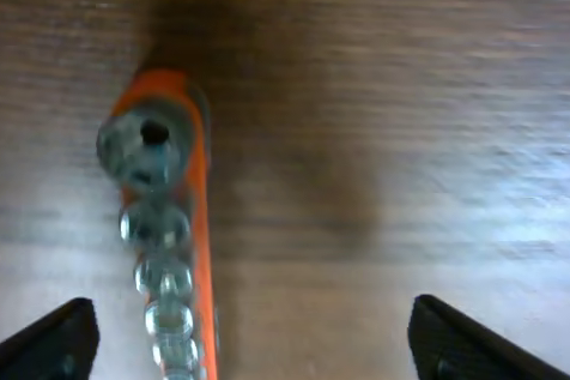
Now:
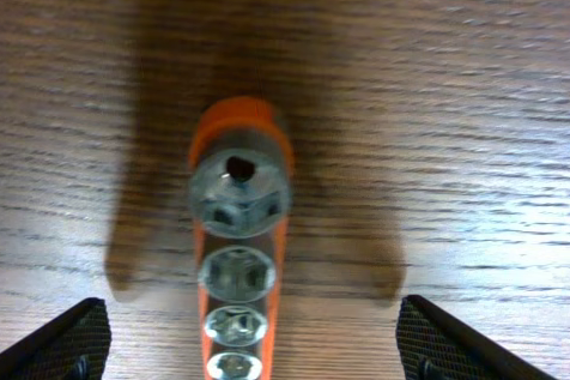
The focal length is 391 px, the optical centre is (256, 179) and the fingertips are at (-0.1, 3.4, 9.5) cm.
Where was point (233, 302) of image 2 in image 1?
[158, 255]
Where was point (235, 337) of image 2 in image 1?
[170, 294]
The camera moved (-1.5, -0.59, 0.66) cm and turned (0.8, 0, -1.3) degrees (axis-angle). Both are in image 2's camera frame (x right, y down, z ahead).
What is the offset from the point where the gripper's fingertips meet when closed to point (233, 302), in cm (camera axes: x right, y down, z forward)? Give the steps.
Match in image 1: (158, 255)
Lens distortion: small
With the camera's turn undone = (158, 255) rotated by (-0.8, 0, 1.3) degrees = (156, 258)
Shift in x = 156 - 233 = -77 px
Pixels from centre = 156 - 256 = -100 px
Depth = (focal length * move right - pixels from centre * move ahead) / shift = (391 * (-1.5) - (-100) * 0.66) / (-77) = (-586.5 - (-66)) / (-77) = -520.5 / (-77) = 6.8 cm
Right of the camera = (x - centre x) * depth / focal length = (233 - 256) * 6.8 / 391 = -0.4 cm
Down from the camera = (y - centre y) * depth / focal length = (302 - 179) * 6.8 / 391 = 2.1 cm
Offset = (right, down, depth) - fingertips = (-0.4, 2.1, 6.8) - (-0.1, 3.4, 9.5) = (-0.3, -1.3, -2.7) cm
Between the fingers? no
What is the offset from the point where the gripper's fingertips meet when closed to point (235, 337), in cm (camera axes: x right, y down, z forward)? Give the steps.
Match in image 1: (170, 294)
Lens distortion: small
With the camera's turn undone = (170, 294) rotated by (-0.8, 0, 1.3) degrees = (167, 298)
Shift in x = 167 - 235 = -68 px
Pixels from centre = 167 - 256 = -89 px
Depth = (focal length * move right - pixels from centre * move ahead) / shift = (391 * (-1.5) - (-89) * 0.66) / (-68) = (-586.5 - (-58.74)) / (-68) = -527.76 / (-68) = 7.8 cm
Right of the camera = (x - centre x) * depth / focal length = (235 - 256) * 7.8 / 391 = -0.4 cm
Down from the camera = (y - centre y) * depth / focal length = (337 - 179) * 7.8 / 391 = 3.2 cm
Offset = (right, down, depth) - fingertips = (-0.4, 3.2, 7.8) - (-0.1, 3.4, 9.5) = (-0.3, -0.2, -1.7) cm
Between the fingers? yes
